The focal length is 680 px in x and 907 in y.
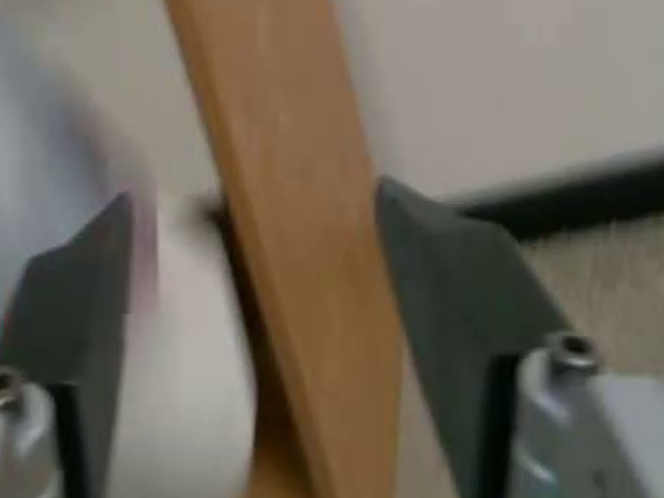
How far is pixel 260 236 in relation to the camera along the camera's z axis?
1.303 feet

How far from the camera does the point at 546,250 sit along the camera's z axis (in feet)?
2.613

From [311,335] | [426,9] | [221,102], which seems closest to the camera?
[221,102]

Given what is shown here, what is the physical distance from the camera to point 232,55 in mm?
393

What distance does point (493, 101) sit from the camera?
72.4 centimetres

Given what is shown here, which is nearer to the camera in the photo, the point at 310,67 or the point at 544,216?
the point at 310,67

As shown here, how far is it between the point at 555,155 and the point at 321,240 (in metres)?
0.330

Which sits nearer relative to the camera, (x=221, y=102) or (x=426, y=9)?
(x=221, y=102)

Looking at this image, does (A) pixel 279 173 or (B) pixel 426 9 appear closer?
(A) pixel 279 173

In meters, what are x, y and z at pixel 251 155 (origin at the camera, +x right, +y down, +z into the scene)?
(-0.048, -0.042, 0.402)

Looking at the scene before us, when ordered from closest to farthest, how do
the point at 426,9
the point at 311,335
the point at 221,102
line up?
the point at 221,102 < the point at 311,335 < the point at 426,9

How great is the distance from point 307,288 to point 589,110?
1.262ft

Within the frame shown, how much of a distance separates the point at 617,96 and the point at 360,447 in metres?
0.380

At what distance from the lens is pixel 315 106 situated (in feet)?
1.852

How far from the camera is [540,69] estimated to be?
707mm

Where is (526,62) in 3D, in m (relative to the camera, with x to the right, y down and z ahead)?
(0.188, -0.139, 0.706)

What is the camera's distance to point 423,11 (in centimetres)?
69.1

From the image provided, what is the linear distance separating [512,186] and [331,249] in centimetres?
29.0

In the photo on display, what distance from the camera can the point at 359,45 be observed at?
70.7cm

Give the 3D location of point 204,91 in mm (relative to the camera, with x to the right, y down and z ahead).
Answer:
(-69, -64, 362)

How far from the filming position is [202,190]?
0.386 m

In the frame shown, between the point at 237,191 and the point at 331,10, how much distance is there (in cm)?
33.4

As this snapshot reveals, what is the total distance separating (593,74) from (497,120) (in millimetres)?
92
